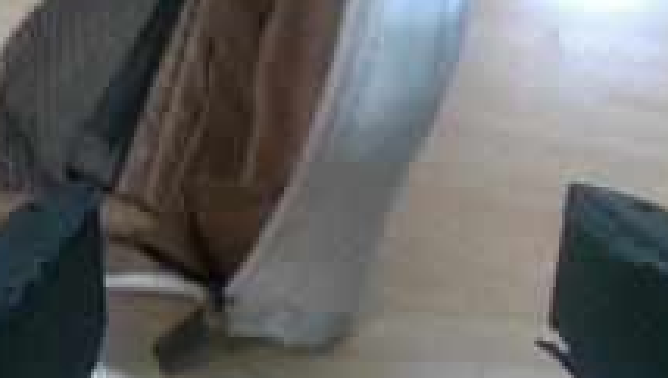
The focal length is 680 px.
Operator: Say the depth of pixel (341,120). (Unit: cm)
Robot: roughly 12 centimetres
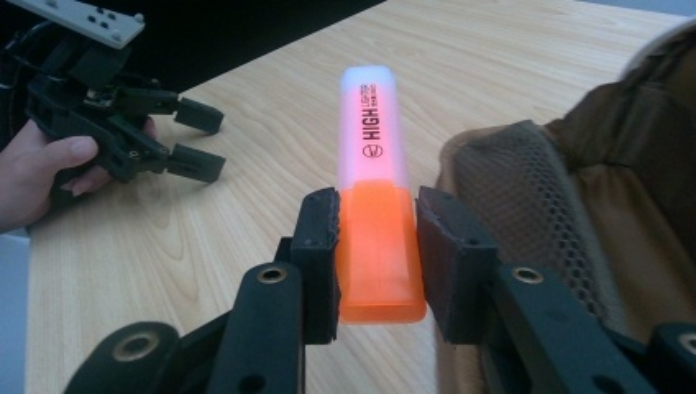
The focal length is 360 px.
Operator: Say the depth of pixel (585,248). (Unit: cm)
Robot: roughly 13 centimetres
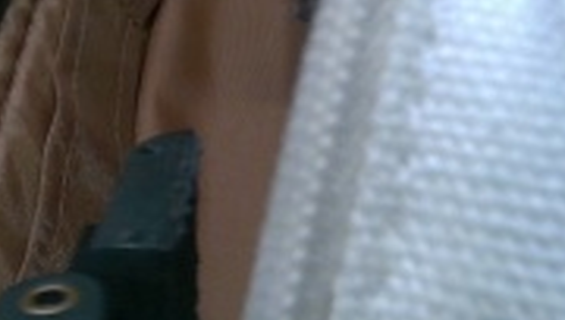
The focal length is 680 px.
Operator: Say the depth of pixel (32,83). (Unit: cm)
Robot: roughly 12 centimetres
